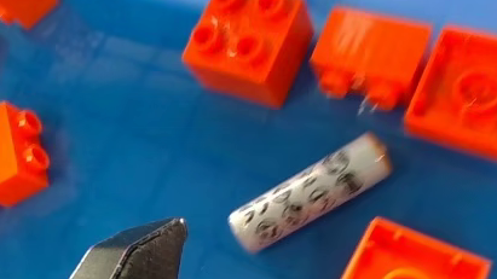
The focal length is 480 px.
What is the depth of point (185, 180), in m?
0.156
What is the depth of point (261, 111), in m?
0.155
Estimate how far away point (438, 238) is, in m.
0.128
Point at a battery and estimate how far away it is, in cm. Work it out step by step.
Pixel: (308, 191)
Opposite edges: (236, 238), (385, 150)
Size in the image = √((385 − 236)² + (238 − 150)²) = 173 px
Physical size ≈ 4.9 cm
Depth = focal length × physical size ÷ size in the image = 480 × 4.9 ÷ 173 = 13.6 cm
